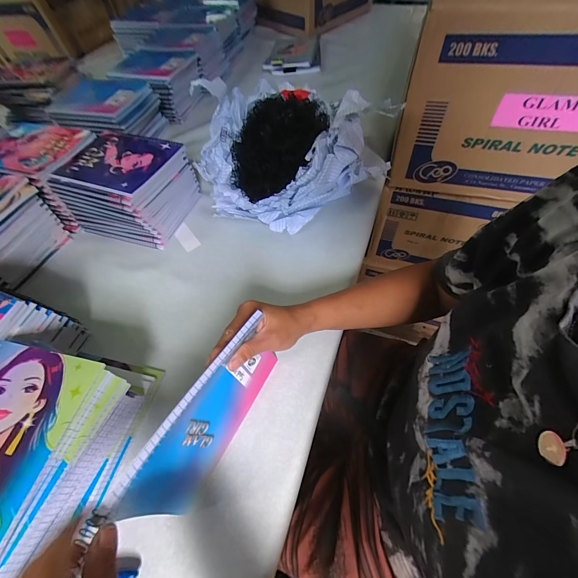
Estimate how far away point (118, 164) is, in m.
0.508
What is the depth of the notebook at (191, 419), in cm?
29.6
